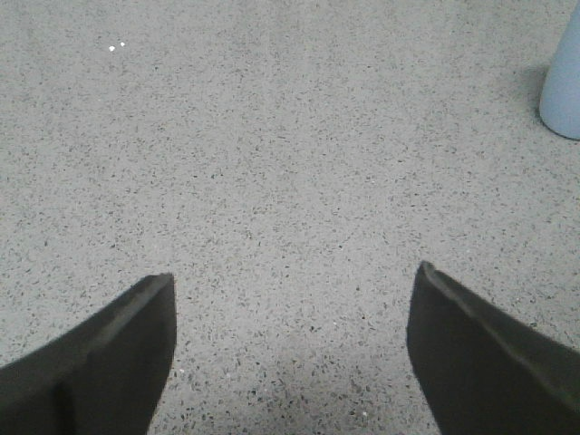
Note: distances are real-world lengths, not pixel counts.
how far away is the spot at x=288, y=373 from the spot at x=492, y=16
Answer:
Approximately 41.6cm.
Please compare the spot at x=228, y=76 and the spot at x=210, y=166 and say which is nearer to the camera.
Answer:
The spot at x=210, y=166.
Need to know the nearer one: the spot at x=492, y=16 or the spot at x=288, y=373.
Answer:
The spot at x=288, y=373.
Check if the spot at x=478, y=165 is closer to camera than the spot at x=461, y=69.
Answer:
Yes.
From the camera, how far is the spot at x=549, y=369?
Answer:
Approximately 6.9cm.
